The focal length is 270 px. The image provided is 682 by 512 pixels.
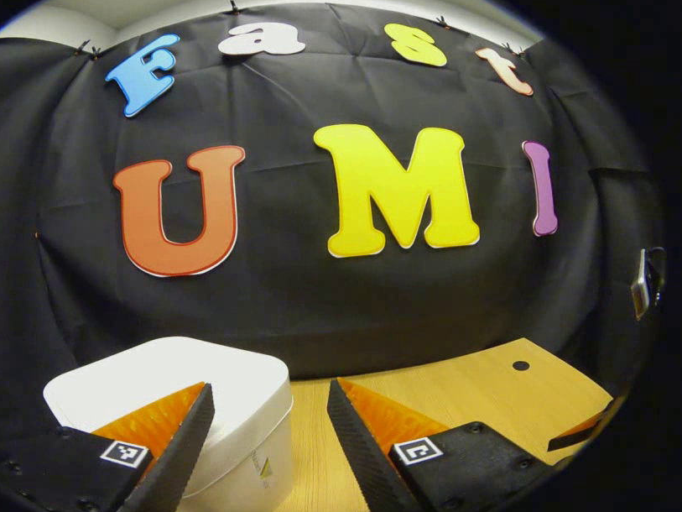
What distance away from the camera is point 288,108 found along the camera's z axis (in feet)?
1.553

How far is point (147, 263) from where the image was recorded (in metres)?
0.447

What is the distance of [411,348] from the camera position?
572 mm

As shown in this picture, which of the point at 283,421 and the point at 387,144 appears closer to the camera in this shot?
the point at 283,421

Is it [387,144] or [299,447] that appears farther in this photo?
[387,144]

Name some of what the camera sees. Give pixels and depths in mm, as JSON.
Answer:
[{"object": "white garbage bin", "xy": [244, 435], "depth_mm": 130}]

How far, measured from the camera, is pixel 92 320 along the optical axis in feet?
1.394

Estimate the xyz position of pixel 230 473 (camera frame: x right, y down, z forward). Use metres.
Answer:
(-0.063, 0.170, 0.114)

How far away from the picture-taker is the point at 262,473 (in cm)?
15.5

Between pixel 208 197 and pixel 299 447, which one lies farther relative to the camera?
pixel 208 197

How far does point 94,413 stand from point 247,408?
0.123m

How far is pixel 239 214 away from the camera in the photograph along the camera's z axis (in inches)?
18.63

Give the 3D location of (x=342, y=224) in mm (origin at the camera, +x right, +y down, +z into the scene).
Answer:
(4, -66, 496)

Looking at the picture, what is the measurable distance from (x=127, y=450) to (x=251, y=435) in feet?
0.381

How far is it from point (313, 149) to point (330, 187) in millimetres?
93

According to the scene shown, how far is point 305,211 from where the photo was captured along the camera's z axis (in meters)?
0.488

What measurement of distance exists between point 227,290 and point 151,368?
304mm

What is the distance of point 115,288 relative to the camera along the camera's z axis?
431 mm
